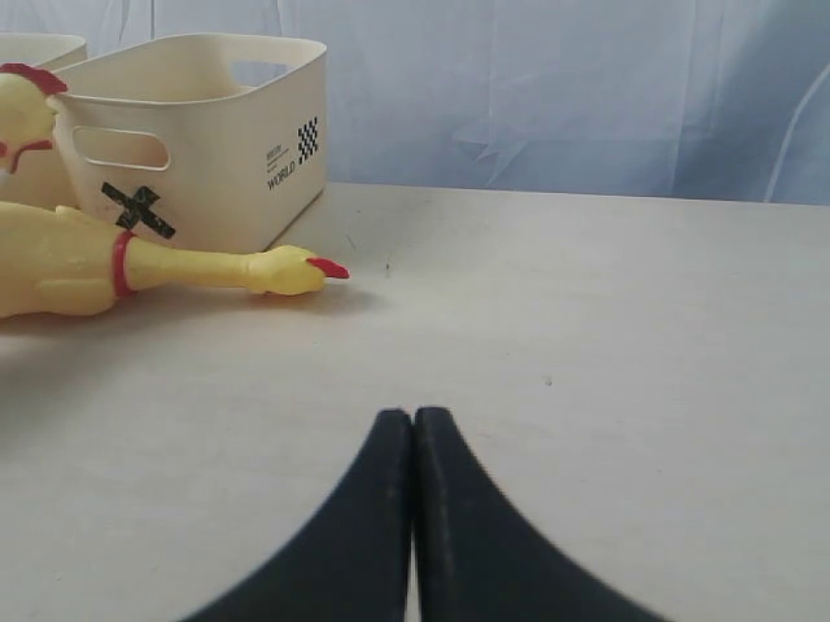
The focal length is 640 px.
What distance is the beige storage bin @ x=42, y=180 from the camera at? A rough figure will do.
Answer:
567 mm or so.
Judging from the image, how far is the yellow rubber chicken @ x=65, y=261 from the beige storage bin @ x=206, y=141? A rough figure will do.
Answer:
Roughly 129 mm.
